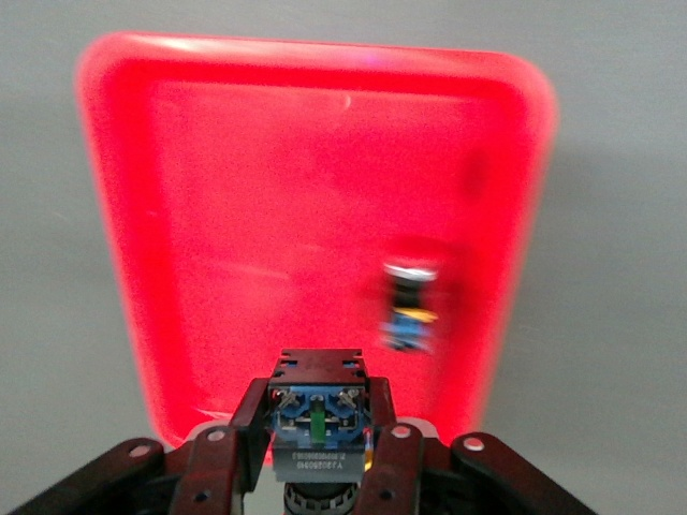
Q: What distance separates point [209, 383] from the camera, in cm? A rough figure will do. Don't use digits.
A: Thirty-six centimetres
Q: Please report the distance between the lens and point [437, 456]. I need it in cm. A rough figure will do. Don't use digits.
A: Eleven centimetres
Q: So how far away from us is point [280, 195] in this picture, in cm? A rough figure will do. Don't use digits.
A: Twenty-eight centimetres
